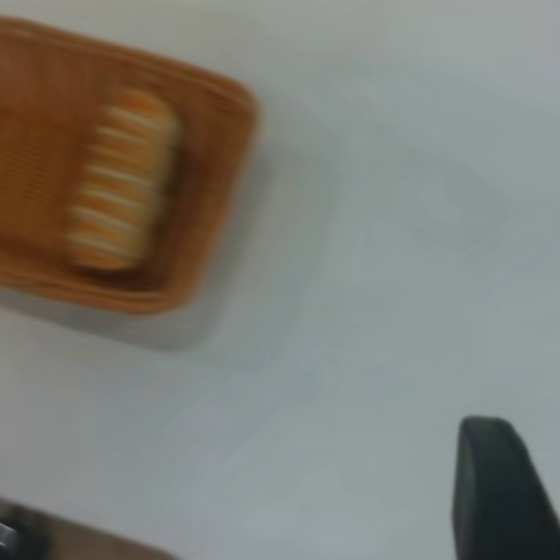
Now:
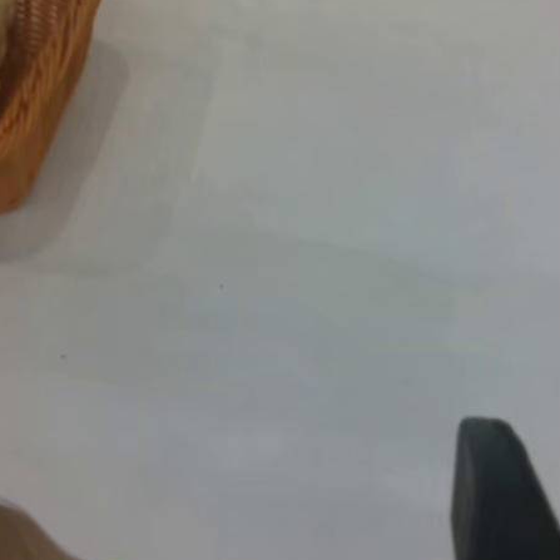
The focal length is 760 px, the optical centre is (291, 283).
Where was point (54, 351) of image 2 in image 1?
[207, 434]
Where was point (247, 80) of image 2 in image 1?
[374, 179]
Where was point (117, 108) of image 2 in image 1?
[261, 206]
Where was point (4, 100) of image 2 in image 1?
[170, 204]
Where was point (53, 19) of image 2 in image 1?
[211, 134]
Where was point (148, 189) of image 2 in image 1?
[284, 288]
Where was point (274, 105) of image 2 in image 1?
[397, 206]
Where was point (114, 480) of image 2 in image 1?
[251, 548]
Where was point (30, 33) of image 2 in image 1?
[192, 142]
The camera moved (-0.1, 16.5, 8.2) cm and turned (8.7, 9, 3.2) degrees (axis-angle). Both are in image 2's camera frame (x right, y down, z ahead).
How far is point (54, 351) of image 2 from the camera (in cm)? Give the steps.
In image 1: (207, 434)
Lens distortion: small
Corrected for the turn = (207, 434) rotated by (-8.7, -9, -3.2) degrees = (89, 574)
Parallax in y = 574 - 351 = 223 px
Pixels from centre = 574 - 283 = 291 px
Depth = (focal length * move down - pixels from centre * move ahead) / parallax = (760 * 16.5 - 291 * 8.2) / 223 = (12540 - 2386.2) / 223 = 10153.8 / 223 = 45.5 cm
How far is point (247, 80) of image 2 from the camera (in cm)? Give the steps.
In image 1: (374, 179)
Lens distortion: small
Corrected for the turn = (374, 179) rotated by (-8.7, -9, -3.2) degrees = (251, 294)
Parallax in y = 294 - 80 = 214 px
Pixels from centre = 294 - 283 = 11 px
Depth = (focal length * move down - pixels from centre * move ahead) / parallax = (760 * 16.5 - 11 * 8.2) / 214 = (12540 - 90.2) / 214 = 12449.8 / 214 = 58.2 cm
